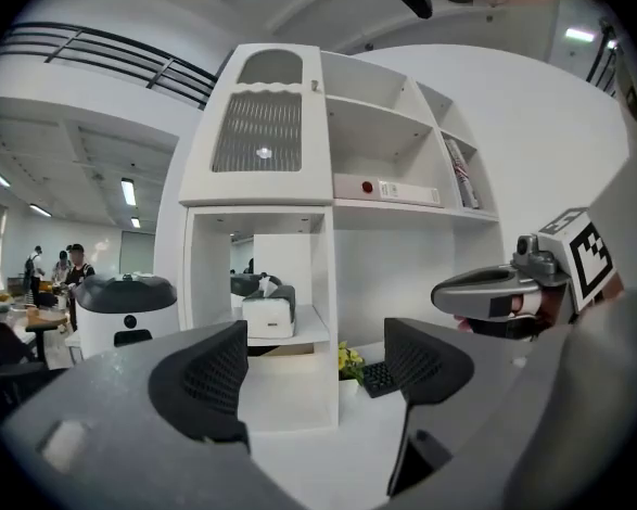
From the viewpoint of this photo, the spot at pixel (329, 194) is 29.5cm away.
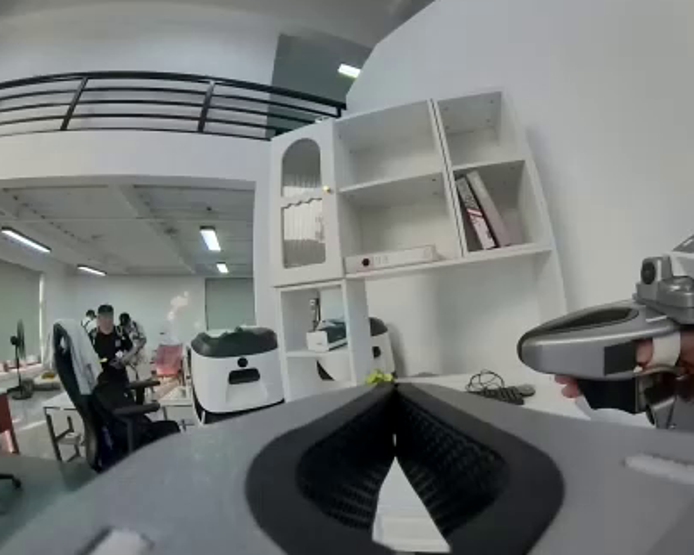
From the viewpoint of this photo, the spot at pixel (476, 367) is 120.7cm away.
